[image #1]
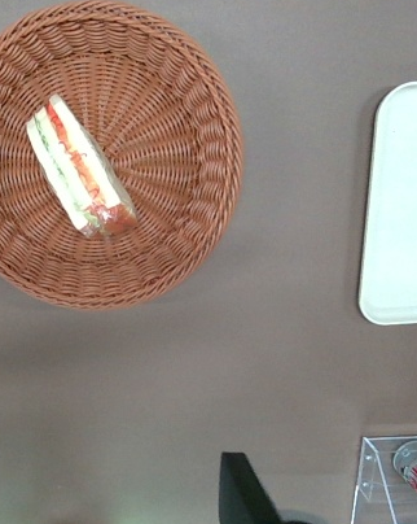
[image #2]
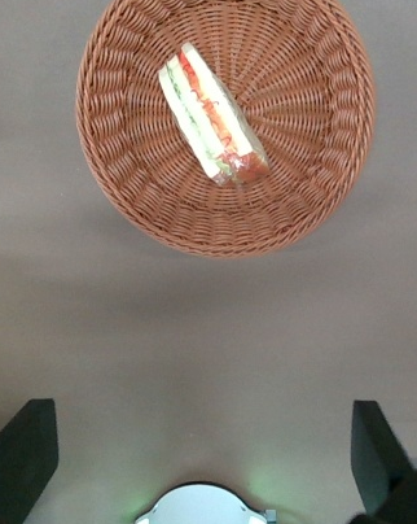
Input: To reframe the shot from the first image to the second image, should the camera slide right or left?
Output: Left.
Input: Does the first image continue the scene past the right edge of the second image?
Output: Yes.
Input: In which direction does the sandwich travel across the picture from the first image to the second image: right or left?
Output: Right.
